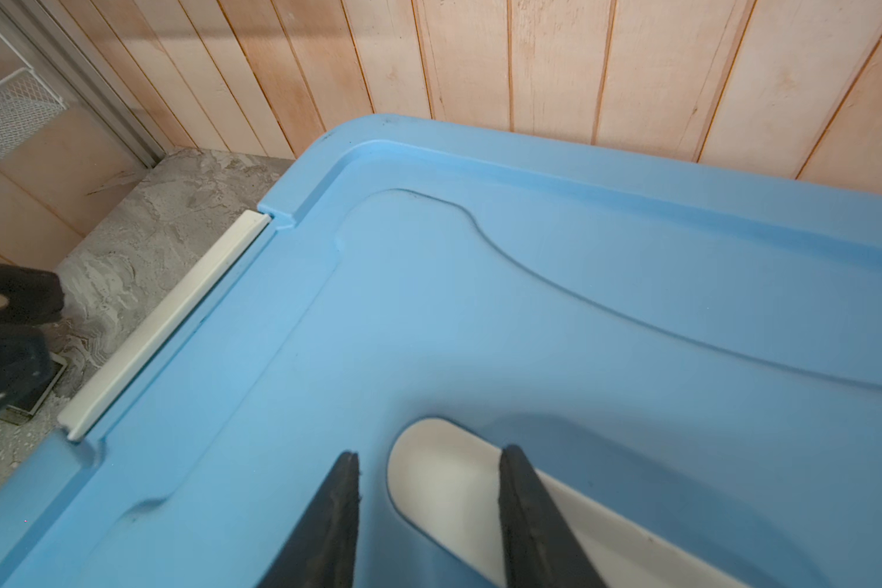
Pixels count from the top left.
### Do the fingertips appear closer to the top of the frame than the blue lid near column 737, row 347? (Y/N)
N.

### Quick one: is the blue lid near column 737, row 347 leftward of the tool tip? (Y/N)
N.

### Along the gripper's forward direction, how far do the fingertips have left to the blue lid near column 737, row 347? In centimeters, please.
It's 1.8 centimeters.

